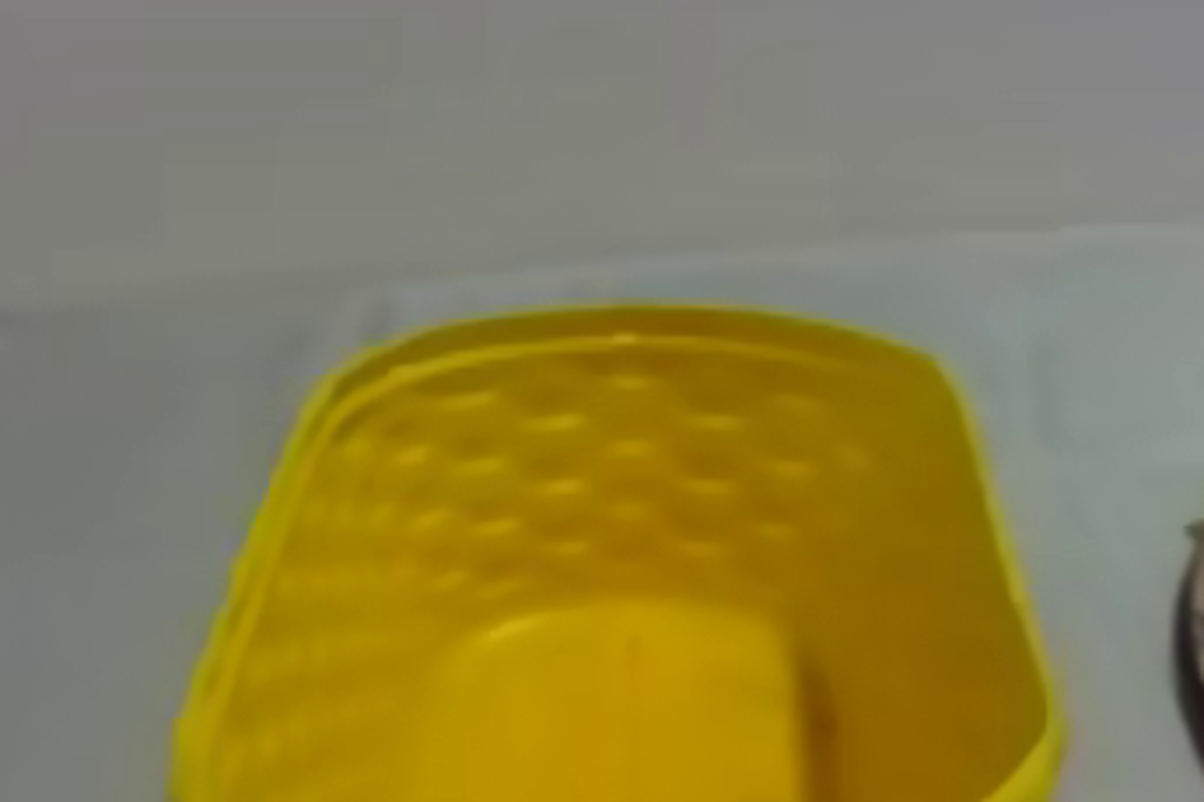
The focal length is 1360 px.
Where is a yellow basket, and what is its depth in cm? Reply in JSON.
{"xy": [624, 590], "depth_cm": 48.0}
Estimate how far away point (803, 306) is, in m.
0.651
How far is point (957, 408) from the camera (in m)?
0.370
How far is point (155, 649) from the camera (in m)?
0.474
